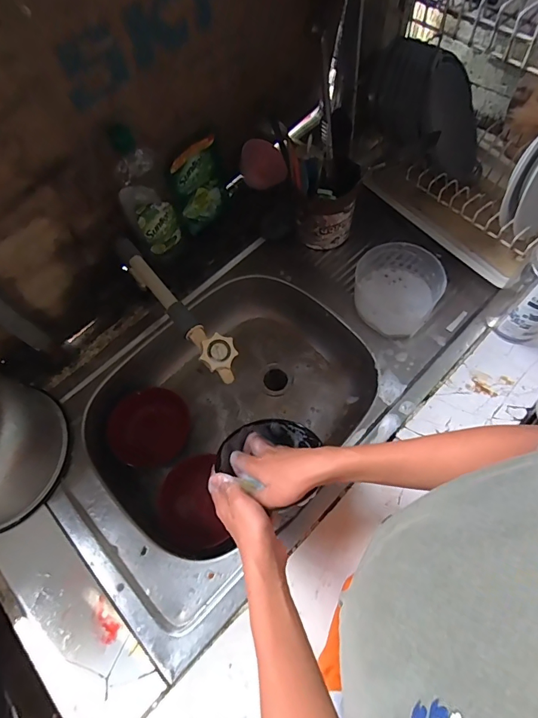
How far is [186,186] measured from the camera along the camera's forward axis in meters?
0.742

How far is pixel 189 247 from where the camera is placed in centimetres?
76.3

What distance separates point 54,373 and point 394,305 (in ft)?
2.029

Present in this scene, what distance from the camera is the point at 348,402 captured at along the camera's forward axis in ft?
2.490

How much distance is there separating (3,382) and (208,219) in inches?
18.03

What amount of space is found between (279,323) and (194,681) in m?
0.597

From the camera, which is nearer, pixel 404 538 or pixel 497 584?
pixel 497 584

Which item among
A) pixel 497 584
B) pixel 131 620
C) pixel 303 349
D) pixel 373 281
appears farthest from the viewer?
pixel 303 349

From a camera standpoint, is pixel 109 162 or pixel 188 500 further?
pixel 188 500

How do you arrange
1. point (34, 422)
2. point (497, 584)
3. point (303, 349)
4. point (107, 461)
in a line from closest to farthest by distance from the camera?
point (497, 584) < point (34, 422) < point (107, 461) < point (303, 349)

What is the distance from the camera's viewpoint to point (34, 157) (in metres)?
0.500

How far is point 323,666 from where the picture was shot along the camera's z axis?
452 millimetres

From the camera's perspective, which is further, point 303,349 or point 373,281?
point 303,349

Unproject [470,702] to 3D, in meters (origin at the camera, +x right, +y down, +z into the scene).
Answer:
(0.076, 0.130, 0.152)

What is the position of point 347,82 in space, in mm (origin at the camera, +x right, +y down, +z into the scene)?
(160, -567, 826)

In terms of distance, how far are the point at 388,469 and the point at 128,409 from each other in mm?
471

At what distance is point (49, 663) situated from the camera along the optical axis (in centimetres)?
51.8

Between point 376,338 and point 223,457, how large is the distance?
1.085 ft

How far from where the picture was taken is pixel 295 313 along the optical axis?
804 mm

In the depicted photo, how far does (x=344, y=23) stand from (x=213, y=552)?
37.50 inches

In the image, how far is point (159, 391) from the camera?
2.405 ft

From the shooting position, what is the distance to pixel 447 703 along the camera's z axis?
6.33 inches

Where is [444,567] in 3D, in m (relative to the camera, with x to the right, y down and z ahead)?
(0.100, 0.118, 0.228)
